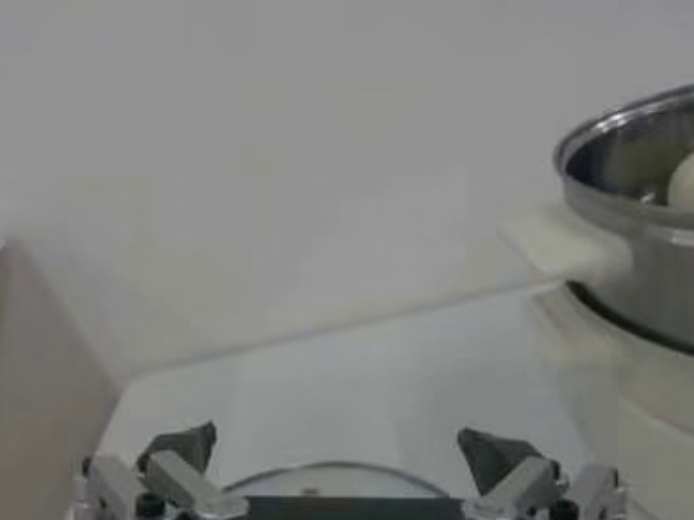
Question: Between the spot at (693, 178) and the spot at (435, 10), how much farther out is the latter, in inches? Number only.
Answer: 6.5

Question: Which sits further from the lens, the spot at (349, 307) or the spot at (100, 60)?
Answer: spot at (349, 307)

Question: which one closer to camera, the spot at (647, 294) or the spot at (63, 376)?
Answer: spot at (647, 294)

Question: Quick one: depth of the spot at (159, 305), in inches? Number only.
Answer: 27.4

Question: Q: distance between the spot at (159, 305) and the spot at (63, 376), in inches? Number only.
Answer: 6.1

